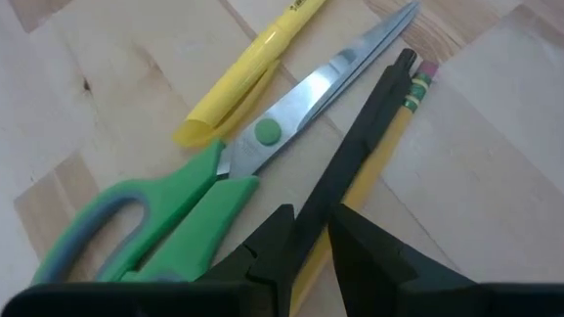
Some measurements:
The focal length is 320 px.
From the camera's point of view, is the surface at (250,48) more than 70mm away? Answer yes or no.
Answer:
yes
Of the surface at (38,251) and the surface at (283,253), is the latter farther from the camera? Answer yes or no.
Answer:
no
Determine the distance from the surface at (528,254) to the surface at (38,251). In mm, please. A rough figure will do. Leave out the unit.
Answer:
192
Check whether the distance from the camera to the surface at (22,278) is below 280mm. Answer yes or no.
Answer:
yes
Which is farther out, the surface at (528,254) or the surface at (255,42)?
Answer:
surface at (255,42)
Work out how far the surface at (250,48) is from the surface at (483,230). In mm, please. A rough figure will do. Leave out the unit.
Answer:
112
i need the depth for the surface at (483,230)
In mm, please. A rough figure will do. Leave out the unit.
Answer:
110
need distance the surface at (255,42) to the surface at (283,253)
In mm, please. A rough figure will do. Leave out the unit.
Answer:
94
